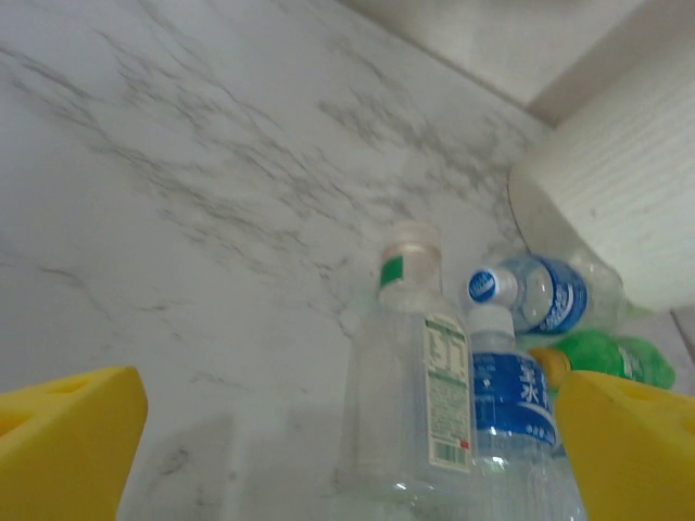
If the gripper traveled in a straight line from the camera to each object, which trip would be shorter, the green bottle at (626, 357) or the white-capped bottle at (408, 418)?
The white-capped bottle.
Which way, right or left in the image, would the white-capped bottle at (408, 418) be shoved if the green bottle at (626, 357) were pushed straight into it?
Left.
If a caption for this image read 'the Pocari Sweat bottle at (554, 297) is on the left, the white-capped bottle at (408, 418) is on the right', would the caption contain an error?
Yes.
Pulled directly away from the camera, would the white-capped bottle at (408, 418) lead the way ahead of the Pocari Sweat bottle at (554, 297)?
No.
If a curtain were drawn across the photo starting from the right edge, would the Pocari Sweat bottle at (554, 297) be hidden before the centre is?
Yes.
Suppose the left side of the image were blacked out. Would the green bottle at (626, 357) be hidden?
No.
